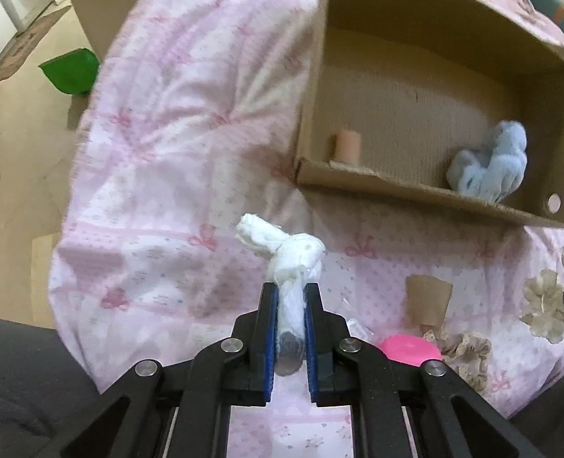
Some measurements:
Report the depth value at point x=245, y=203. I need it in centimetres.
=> Somewhere near 21.3 cm.
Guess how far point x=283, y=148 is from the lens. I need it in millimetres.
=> Maybe 229 mm.
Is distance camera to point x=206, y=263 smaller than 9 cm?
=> no
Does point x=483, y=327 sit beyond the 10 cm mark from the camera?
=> yes
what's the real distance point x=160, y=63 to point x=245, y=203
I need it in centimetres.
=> Estimated: 19.6 cm.
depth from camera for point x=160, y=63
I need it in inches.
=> Looks like 9.7 in.
